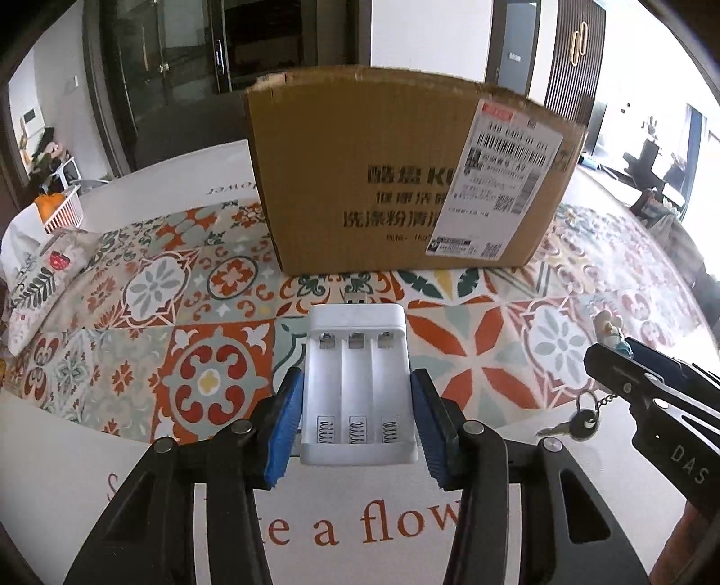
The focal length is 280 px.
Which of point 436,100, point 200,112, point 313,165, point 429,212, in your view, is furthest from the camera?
point 200,112

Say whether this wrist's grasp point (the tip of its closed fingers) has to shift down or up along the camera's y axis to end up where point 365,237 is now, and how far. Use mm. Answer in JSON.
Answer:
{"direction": "up", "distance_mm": 84}

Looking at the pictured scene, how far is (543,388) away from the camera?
0.536 ft

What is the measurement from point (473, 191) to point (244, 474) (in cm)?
19.8

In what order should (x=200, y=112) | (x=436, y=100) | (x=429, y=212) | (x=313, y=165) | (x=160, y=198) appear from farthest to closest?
(x=200, y=112) > (x=160, y=198) > (x=429, y=212) > (x=313, y=165) > (x=436, y=100)

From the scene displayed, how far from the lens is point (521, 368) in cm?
17.5

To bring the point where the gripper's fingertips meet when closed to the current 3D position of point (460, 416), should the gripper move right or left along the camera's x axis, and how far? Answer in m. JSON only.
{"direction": "right", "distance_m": 0.035}

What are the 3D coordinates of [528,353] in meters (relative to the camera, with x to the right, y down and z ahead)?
(0.133, 0.037, 0.182)

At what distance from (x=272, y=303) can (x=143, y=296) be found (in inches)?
5.75

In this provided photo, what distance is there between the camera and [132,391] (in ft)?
0.51

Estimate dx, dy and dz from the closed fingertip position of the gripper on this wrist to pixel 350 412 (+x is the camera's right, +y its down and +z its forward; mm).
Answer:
(-3, 10, -20)

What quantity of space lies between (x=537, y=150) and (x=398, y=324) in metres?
0.16

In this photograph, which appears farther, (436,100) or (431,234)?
(431,234)

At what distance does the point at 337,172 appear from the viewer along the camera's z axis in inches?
6.05

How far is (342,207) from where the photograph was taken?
6.87 inches

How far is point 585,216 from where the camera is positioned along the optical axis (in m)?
0.33

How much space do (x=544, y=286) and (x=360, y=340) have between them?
20.8cm

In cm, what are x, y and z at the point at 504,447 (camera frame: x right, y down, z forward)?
(4.2, 4.0, 6.3)

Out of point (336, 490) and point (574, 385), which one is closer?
point (336, 490)

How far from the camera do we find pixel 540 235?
0.667ft

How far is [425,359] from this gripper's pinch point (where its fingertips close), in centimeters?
6.9

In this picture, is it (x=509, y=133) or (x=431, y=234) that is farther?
(x=431, y=234)

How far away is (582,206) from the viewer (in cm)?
35.0

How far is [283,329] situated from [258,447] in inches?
5.14

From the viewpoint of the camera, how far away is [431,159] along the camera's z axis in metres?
0.15

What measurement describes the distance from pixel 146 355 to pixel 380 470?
7.74 inches

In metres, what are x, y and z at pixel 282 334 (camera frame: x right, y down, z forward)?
(-0.053, 0.020, 0.193)
